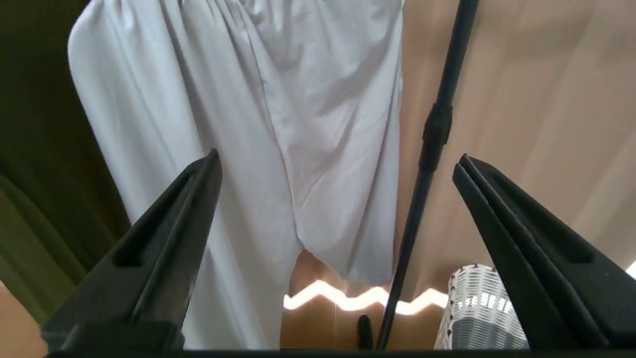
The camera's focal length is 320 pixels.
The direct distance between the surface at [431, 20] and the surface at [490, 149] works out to 335 millimetres.
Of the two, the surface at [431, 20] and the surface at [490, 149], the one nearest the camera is the surface at [431, 20].
